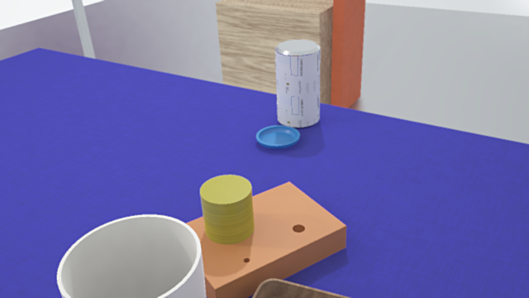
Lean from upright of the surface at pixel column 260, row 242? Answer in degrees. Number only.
90
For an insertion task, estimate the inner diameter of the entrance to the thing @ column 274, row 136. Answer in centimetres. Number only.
5.6
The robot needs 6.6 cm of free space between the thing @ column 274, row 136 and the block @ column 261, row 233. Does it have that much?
Yes
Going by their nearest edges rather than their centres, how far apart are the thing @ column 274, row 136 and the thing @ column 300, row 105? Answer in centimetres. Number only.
0.9
